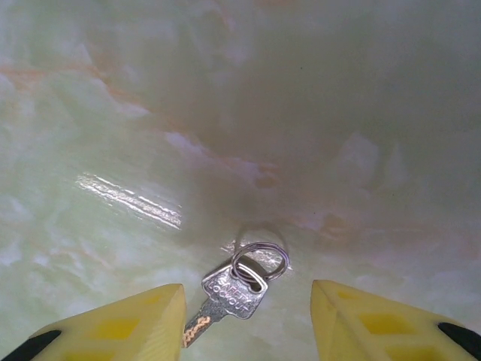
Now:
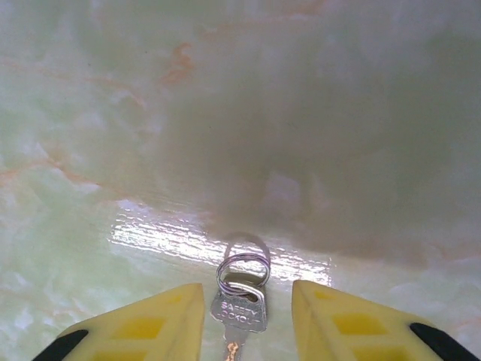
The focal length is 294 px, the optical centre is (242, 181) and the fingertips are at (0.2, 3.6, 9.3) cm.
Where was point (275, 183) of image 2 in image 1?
[353, 145]
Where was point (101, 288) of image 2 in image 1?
[119, 231]
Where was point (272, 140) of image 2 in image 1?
[365, 97]
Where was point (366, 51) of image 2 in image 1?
out of view
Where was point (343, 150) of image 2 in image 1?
[436, 123]
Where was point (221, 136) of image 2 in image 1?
[311, 81]
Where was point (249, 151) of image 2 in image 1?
[337, 104]
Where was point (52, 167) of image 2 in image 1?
[93, 77]
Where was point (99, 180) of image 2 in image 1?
[151, 104]
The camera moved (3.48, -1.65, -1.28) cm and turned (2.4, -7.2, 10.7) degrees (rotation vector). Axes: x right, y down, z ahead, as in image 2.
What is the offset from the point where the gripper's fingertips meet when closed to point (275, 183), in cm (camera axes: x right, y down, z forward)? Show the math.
Same point in image 1: (353, 145)
Lens distortion: small
Corrected for the turn = (353, 145) rotated by (-2.4, 7.2, -10.7) degrees = (388, 131)
Parallax in x = 388 - 275 = 113 px
Pixels from centre = 388 - 242 = 146 px
Depth = (focal length * move right - pixels from centre * move ahead) / parallax = (294 * 3.48 - 146 * (-1.28)) / 113 = (1023.12 - (-186.88)) / 113 = 1210 / 113 = 10.7 cm
Right of the camera = (x - centre x) * depth / focal length = (275 - 242) * 10.7 / 294 = 1.2 cm
Down from the camera = (y - centre y) * depth / focal length = (183 - 181) * 10.7 / 294 = 0.1 cm
From the fingertips = (right, down, depth) - fingertips = (1.2, 0.1, 10.7) - (0.2, 3.6, 9.3) = (1.0, -3.5, 1.4) cm
Would closing now pinch that exact spot? no
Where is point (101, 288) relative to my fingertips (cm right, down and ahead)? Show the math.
Same point in image 1: (119, 231)
Lens distortion: small
Corrected for the turn = (119, 231) rotated by (-2.4, 7.2, -10.7) degrees = (171, 259)
Parallax in x = 171 - 101 = 70 px
Pixels from centre = 171 - 242 = -71 px
Depth = (focal length * move right - pixels from centre * move ahead) / parallax = (294 * 3.48 - (-71) * (-1.28)) / 70 = (1023.12 - 90.88) / 70 = 932.24 / 70 = 13.3 cm
Right of the camera = (x - centre x) * depth / focal length = (101 - 242) * 13.3 / 294 = -6.4 cm
Down from the camera = (y - centre y) * depth / focal length = (288 - 181) * 13.3 / 294 = 4.8 cm
From the fingertips = (right, down, depth) - fingertips = (-6.4, 4.8, 13.3) - (0.2, 3.6, 9.3) = (-6.6, 1.2, 4.0) cm
Would closing now pinch that exact spot? no
